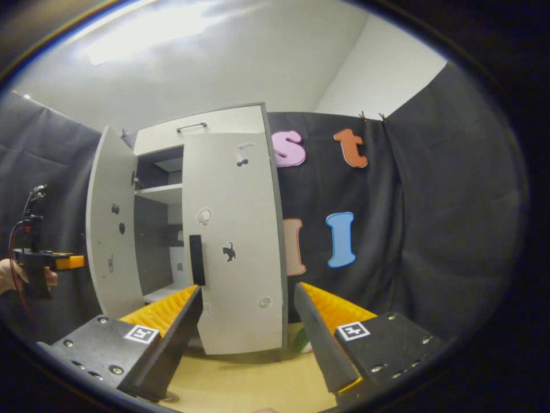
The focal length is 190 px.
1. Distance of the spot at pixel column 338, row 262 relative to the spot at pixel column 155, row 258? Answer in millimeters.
874
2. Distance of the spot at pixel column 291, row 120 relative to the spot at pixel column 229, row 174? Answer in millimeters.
708
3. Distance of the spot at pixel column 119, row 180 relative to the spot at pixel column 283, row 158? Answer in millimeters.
756
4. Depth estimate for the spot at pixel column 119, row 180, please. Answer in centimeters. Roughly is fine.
42
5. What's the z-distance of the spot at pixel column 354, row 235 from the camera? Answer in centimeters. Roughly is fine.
91
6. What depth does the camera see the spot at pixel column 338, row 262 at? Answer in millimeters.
889
